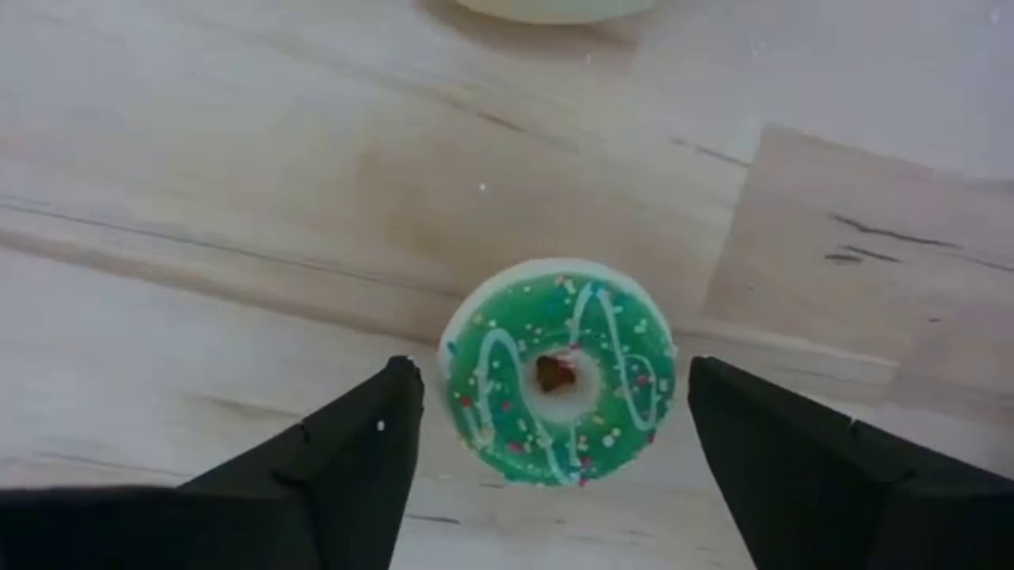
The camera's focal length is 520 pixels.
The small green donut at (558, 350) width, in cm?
around 4.7 centimetres
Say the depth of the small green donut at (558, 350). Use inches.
around 3.9 inches
